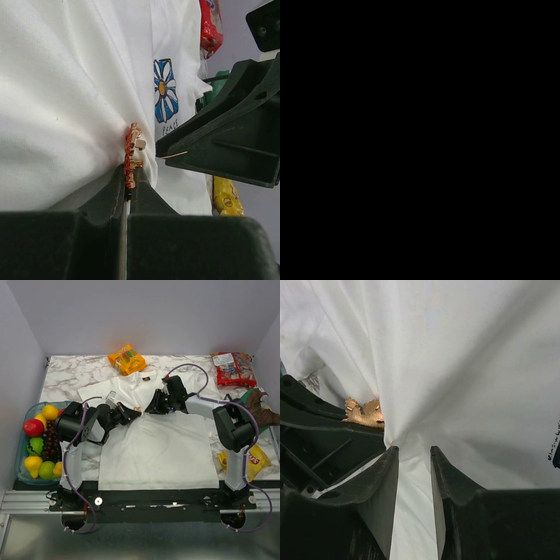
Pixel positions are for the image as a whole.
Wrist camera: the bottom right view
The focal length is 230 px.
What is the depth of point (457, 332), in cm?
12.7
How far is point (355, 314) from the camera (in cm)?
19.6
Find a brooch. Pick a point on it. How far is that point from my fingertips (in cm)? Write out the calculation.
Where the fingertips would meet: at (413, 451), depth ~ 14.9 cm
Brooch: at (366, 413), depth ~ 17.7 cm
Ahead = object depth - fingertip depth = 17.7 - 14.9 = 2.8 cm
Right of the fingertips ~ -3.8 cm
Down from the fingertips ~ -2.6 cm
Straight-line distance = sqrt(ahead**2 + right**2 + down**2) = sqrt(2.8**2 + (-3.8)**2 + (-2.6)**2) = 5.4 cm
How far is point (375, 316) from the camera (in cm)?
16.0
